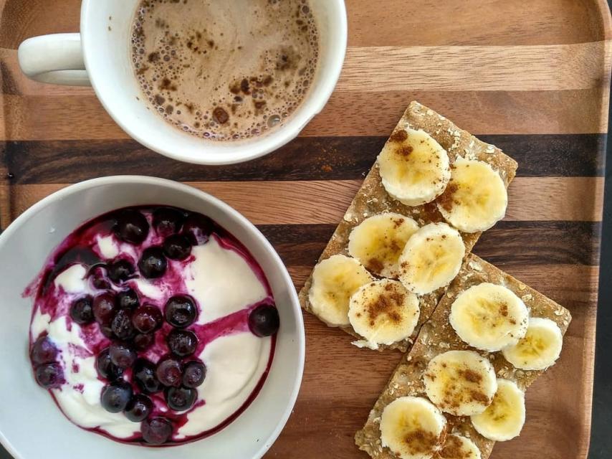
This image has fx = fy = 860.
### Check the length of the blueberry at (146, 376).
15 mm, roughly.

### What's the actual width across the crispbread cracker at (421, 214)?
I'd estimate 56 mm.

### How broad is the banana slice at (489, 317)?
Probably around 34 mm.

### Next: overall length of the crispbread cracker at (421, 214).
It measures roughly 105 mm.

